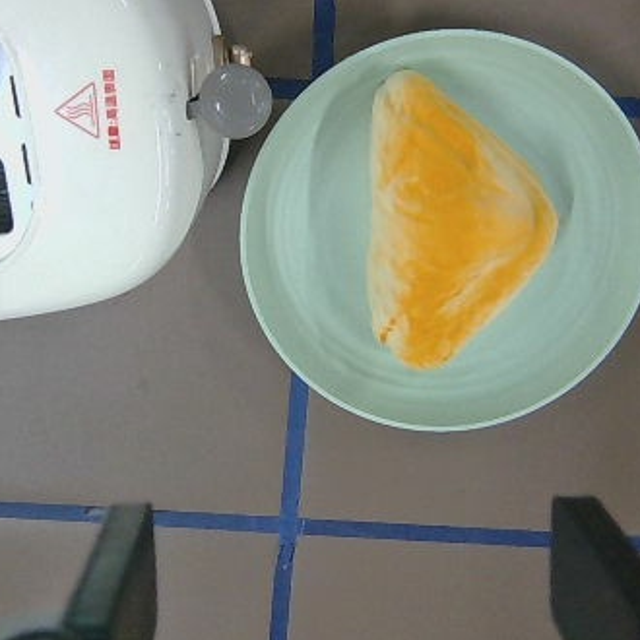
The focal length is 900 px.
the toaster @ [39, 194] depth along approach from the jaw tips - 14 cm.
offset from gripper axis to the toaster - 9 cm to the left, 5 cm up.
